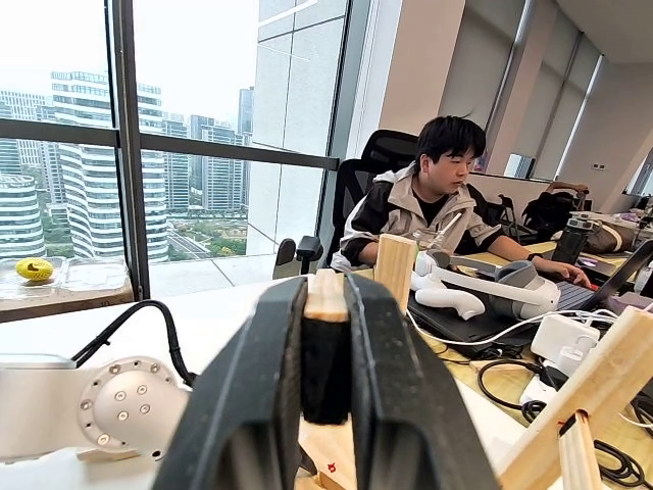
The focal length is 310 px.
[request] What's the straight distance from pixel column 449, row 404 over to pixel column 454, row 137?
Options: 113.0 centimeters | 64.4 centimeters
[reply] 113.0 centimeters
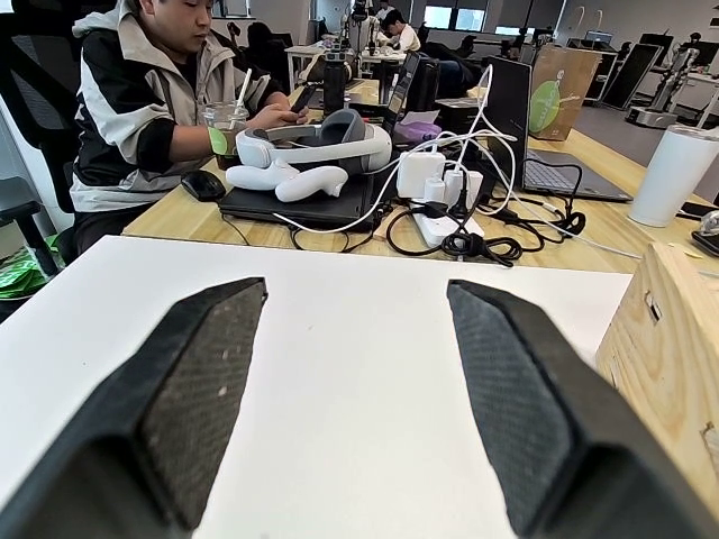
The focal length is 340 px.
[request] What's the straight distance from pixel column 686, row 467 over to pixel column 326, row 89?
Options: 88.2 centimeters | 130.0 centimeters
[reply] 130.0 centimeters
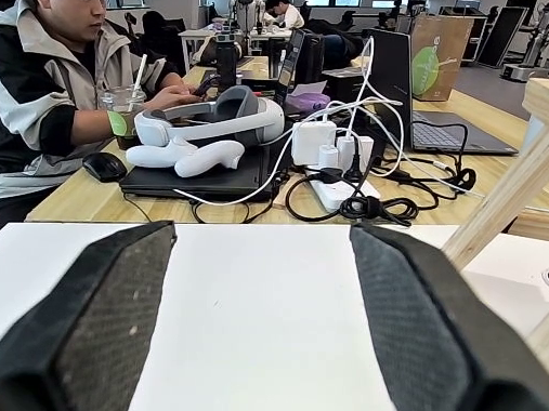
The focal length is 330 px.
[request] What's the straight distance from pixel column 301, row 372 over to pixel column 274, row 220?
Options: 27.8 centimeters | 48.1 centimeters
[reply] 27.8 centimeters
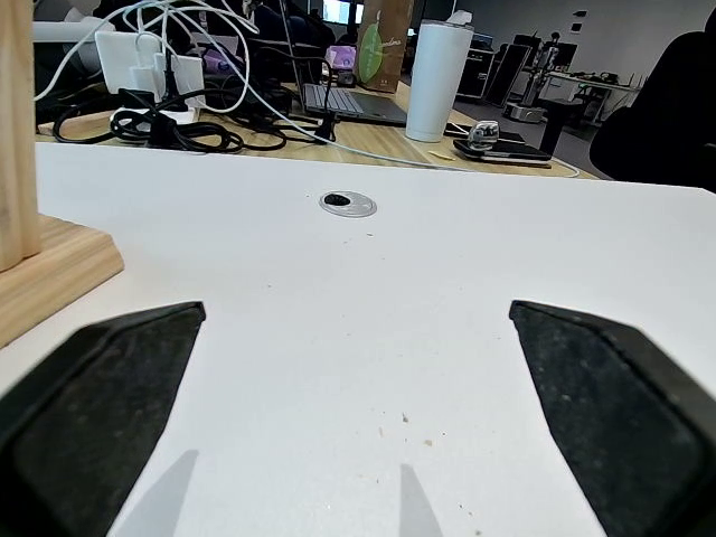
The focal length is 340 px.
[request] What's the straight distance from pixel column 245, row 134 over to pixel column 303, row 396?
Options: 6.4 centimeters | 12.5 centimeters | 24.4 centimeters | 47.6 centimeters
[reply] 47.6 centimeters
